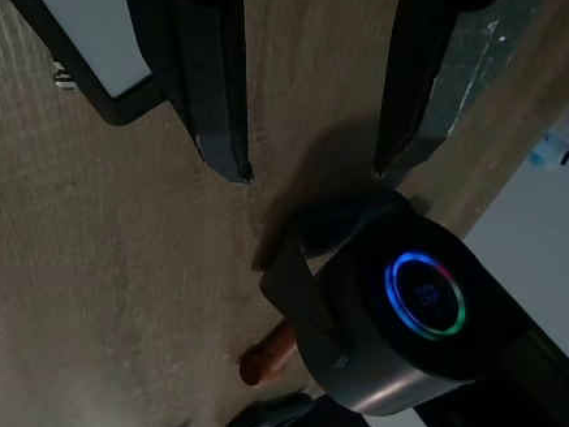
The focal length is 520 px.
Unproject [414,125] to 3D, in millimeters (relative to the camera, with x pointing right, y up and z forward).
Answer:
(21, 14, 85)

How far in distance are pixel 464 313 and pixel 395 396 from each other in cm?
8.5

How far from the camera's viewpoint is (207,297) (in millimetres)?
437

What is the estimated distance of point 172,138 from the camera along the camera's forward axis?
263 mm

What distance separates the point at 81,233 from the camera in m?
0.279

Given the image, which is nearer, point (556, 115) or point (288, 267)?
point (288, 267)

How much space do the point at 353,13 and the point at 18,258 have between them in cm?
21.7

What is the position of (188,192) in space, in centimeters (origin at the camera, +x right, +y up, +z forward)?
(-5.7, 1.2, 30.7)

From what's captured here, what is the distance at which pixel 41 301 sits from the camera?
307mm

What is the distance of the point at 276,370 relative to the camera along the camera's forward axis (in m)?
0.616

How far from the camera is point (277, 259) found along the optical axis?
16.90 inches

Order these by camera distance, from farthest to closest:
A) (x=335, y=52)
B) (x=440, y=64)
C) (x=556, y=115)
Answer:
(x=556, y=115) → (x=335, y=52) → (x=440, y=64)

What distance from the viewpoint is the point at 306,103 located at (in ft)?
1.017

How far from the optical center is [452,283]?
0.415 metres

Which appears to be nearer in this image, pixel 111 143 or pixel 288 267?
pixel 111 143

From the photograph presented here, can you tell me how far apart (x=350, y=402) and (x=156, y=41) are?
15.07 inches

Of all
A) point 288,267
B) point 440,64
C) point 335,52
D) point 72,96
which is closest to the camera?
point 440,64

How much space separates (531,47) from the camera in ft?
1.408

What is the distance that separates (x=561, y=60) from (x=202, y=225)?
367 millimetres

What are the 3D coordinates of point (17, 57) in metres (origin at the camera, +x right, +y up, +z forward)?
(-0.095, 0.055, 0.182)

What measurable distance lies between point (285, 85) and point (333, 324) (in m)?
0.182

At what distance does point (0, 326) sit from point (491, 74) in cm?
31.5

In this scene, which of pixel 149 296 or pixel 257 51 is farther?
pixel 149 296
